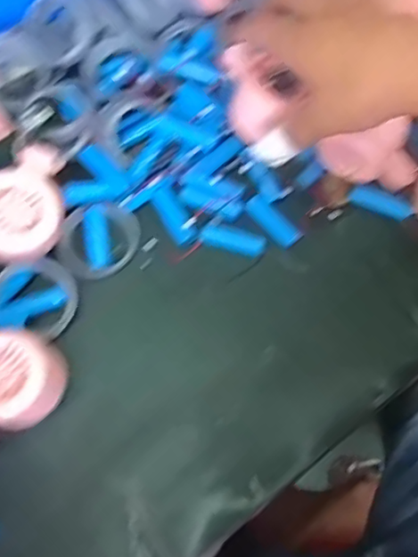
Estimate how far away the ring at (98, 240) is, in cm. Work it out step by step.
Edge pixels: (59, 241), (140, 240)
Actual size ≈ 6.4 cm
Apparent size = √((140 − 59)² + (241 − 240)²) = 81 px
Focal length ≈ 580 px
Distance from the camera = focal length × actual size ÷ apparent size = 580 × 6.4 ÷ 81 = 45.8 cm
